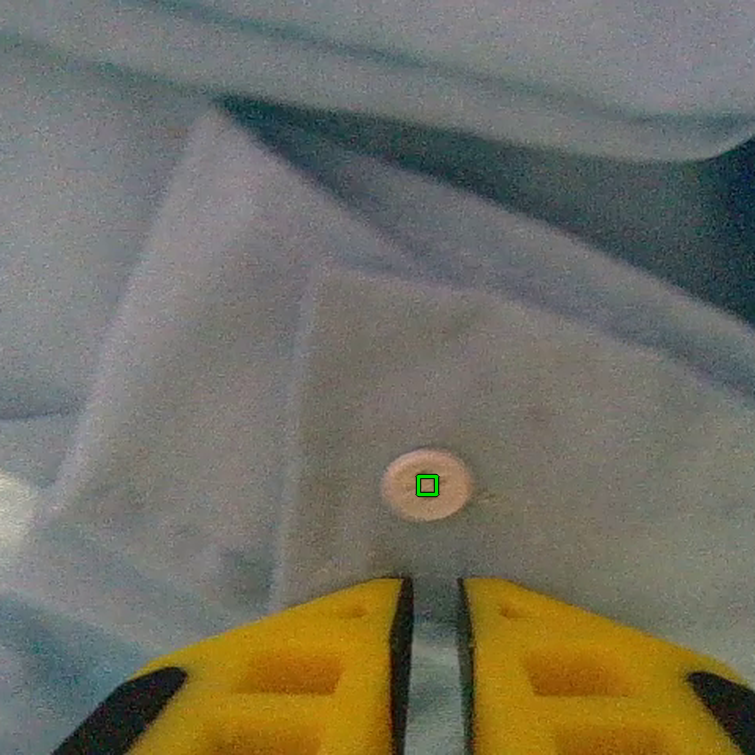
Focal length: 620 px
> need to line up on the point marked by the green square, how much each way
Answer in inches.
Move 0.0 inches to the left and 1.0 inches up.
